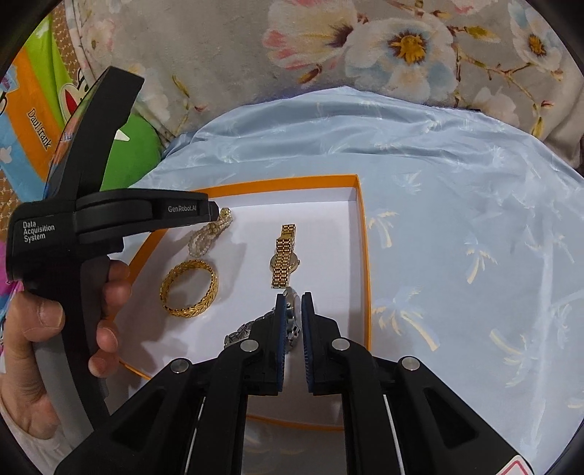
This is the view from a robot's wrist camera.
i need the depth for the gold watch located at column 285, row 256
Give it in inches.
Close to 7 in.

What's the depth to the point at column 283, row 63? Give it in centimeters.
It's about 32 cm away.

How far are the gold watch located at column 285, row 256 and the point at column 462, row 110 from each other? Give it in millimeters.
approx 447 mm

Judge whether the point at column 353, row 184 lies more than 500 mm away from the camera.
nope

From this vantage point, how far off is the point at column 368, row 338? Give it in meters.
Somewhere near 0.10 m.

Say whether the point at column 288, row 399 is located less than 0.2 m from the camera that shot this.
yep

